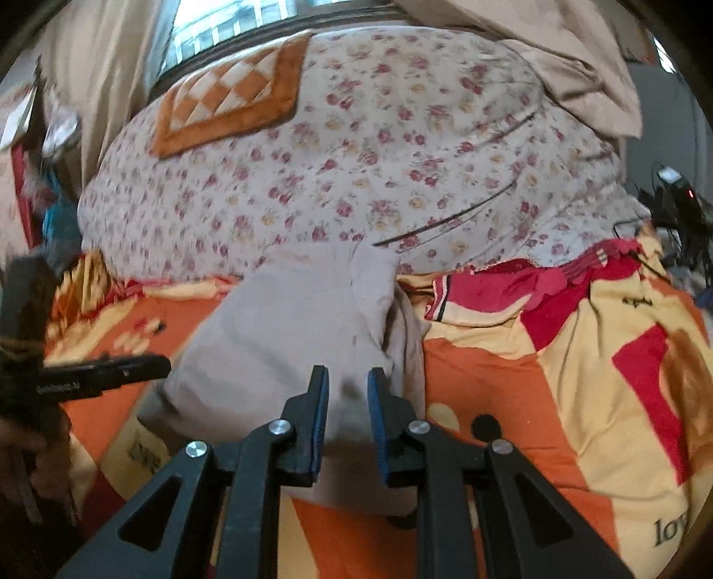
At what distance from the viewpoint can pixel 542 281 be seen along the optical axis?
0.886 ft

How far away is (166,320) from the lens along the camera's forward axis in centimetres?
39.1

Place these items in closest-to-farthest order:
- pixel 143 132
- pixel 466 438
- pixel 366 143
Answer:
pixel 466 438 → pixel 366 143 → pixel 143 132

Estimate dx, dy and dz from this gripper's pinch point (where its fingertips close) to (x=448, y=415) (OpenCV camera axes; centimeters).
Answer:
(8.6, 5.7, 7.5)

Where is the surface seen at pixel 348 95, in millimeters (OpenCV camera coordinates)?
(8, -385, 396)

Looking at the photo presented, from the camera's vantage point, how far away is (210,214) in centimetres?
49.1

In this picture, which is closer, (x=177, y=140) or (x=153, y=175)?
(x=177, y=140)

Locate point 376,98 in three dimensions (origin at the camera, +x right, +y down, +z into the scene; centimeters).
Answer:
(5.8, -37.4, 39.1)

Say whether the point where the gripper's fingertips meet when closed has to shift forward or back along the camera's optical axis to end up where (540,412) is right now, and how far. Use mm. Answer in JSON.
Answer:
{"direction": "forward", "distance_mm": 61}

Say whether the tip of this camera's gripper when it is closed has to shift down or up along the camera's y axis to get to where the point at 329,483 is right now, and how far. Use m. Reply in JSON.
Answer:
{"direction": "down", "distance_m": 0.066}

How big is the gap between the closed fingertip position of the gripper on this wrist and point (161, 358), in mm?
144

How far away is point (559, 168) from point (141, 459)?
73.6 centimetres

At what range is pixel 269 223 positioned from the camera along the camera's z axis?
46.1 cm

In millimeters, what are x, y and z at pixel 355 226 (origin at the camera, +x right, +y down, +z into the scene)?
(19, -126, 432)

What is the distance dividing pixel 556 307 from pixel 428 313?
160 millimetres

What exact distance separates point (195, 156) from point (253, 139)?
0.154m

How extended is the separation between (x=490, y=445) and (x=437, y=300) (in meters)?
0.286

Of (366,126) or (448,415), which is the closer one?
(448,415)

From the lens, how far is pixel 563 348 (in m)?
0.215

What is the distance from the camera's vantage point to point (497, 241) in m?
0.389

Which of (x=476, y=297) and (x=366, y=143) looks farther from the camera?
(x=366, y=143)

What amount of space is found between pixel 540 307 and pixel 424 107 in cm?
39.1

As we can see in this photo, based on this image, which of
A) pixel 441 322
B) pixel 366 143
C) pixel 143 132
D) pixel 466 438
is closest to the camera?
pixel 466 438

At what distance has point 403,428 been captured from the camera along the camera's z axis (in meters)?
0.078

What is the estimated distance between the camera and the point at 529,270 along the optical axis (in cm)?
29.8

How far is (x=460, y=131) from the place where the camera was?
0.394 metres

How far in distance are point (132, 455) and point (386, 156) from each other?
0.564 m
